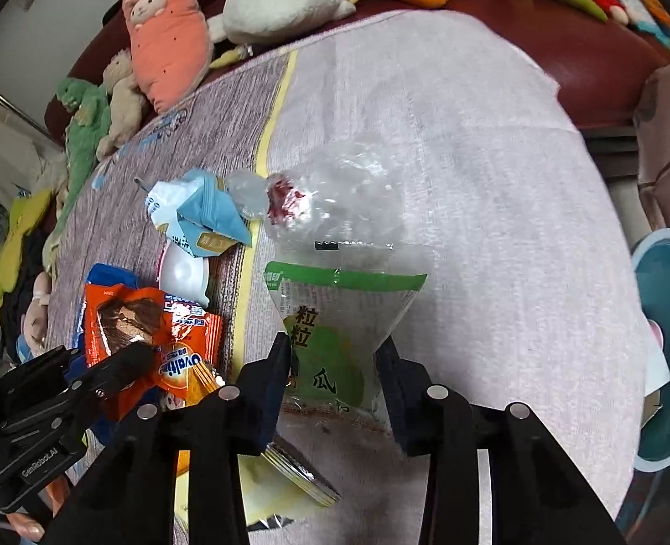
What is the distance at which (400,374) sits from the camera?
0.09 metres

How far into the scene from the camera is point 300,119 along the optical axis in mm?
221

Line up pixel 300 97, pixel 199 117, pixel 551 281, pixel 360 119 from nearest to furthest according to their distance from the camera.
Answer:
pixel 551 281
pixel 360 119
pixel 300 97
pixel 199 117

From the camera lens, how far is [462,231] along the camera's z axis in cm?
14.3

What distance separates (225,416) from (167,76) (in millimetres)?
792

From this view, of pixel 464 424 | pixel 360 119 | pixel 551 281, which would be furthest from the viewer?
pixel 360 119

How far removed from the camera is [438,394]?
2.92 inches

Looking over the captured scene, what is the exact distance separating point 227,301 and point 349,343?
0.12 meters

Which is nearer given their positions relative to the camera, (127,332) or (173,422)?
(173,422)

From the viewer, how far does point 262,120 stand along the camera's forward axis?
0.25 m

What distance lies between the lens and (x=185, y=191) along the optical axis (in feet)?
0.58

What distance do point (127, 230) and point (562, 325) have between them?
0.44 metres

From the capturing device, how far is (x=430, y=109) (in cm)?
17.7

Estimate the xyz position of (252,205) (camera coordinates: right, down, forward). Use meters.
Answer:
(-0.056, -0.045, 0.181)

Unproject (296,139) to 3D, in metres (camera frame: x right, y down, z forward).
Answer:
(-0.032, -0.109, 0.212)

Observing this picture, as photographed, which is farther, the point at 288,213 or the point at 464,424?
the point at 288,213

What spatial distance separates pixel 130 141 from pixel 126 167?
0.313ft

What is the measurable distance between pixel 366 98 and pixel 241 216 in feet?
0.47

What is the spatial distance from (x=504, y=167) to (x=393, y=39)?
0.21 m

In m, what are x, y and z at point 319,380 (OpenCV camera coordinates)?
(-0.006, 0.043, 0.106)

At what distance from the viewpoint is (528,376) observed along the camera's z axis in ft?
0.35

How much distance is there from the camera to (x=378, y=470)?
118mm

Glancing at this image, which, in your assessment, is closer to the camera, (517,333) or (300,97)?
(517,333)
